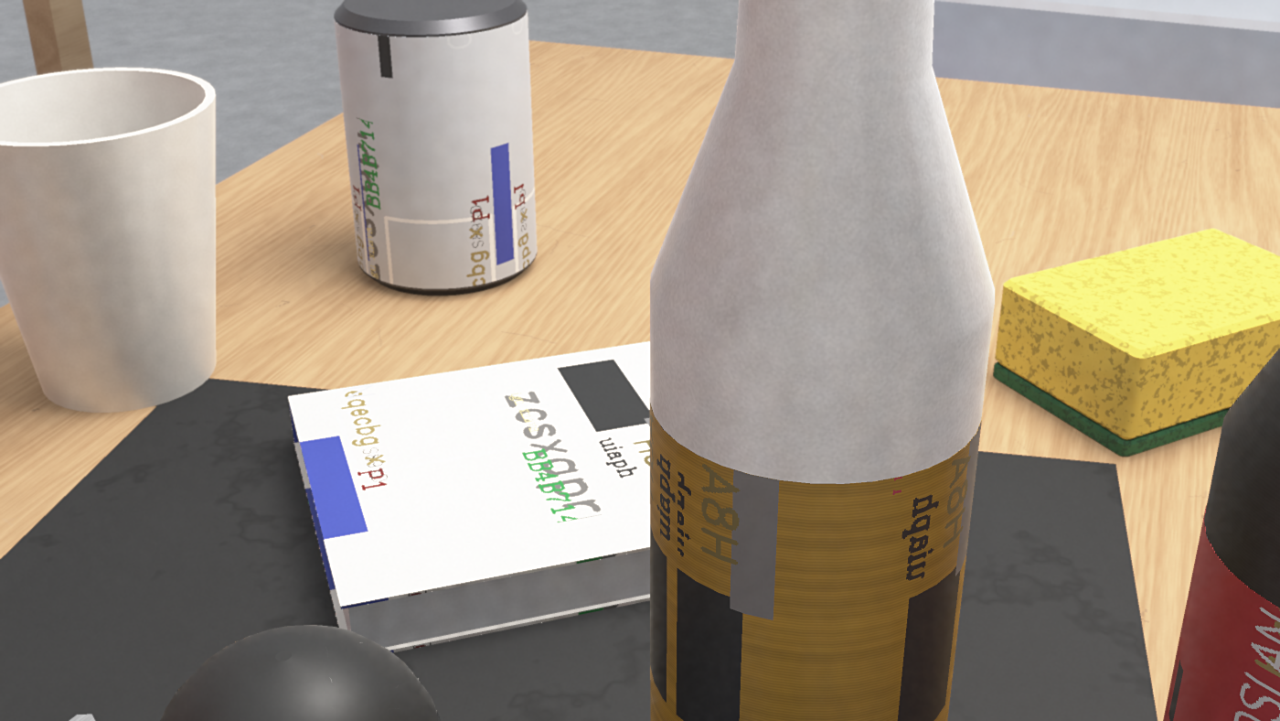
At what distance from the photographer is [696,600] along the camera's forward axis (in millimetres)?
265

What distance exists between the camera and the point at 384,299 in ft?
1.921

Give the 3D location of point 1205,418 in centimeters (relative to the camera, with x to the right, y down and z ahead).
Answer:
(18.6, 1.9, 48.5)

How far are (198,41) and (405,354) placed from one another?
3222 millimetres

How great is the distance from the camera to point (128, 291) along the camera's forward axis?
48.1 cm

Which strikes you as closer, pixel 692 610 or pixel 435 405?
pixel 692 610

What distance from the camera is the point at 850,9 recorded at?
0.222 meters

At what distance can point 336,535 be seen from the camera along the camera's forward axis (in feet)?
1.326

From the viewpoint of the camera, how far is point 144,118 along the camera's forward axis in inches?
20.67

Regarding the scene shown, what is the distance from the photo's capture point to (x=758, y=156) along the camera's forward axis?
233 mm

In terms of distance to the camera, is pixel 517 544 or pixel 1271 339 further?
pixel 1271 339

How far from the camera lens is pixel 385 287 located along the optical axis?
0.596 m

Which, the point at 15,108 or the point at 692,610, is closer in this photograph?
the point at 692,610

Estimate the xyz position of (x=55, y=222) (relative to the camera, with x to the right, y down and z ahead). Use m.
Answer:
(-0.183, -0.043, 0.462)

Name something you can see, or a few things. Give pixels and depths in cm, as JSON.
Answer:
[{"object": "cup", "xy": [111, 232], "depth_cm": 46.8}, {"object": "can", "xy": [439, 141], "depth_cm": 55.5}]

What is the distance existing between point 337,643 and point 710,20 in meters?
3.504

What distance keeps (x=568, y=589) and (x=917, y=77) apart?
207mm
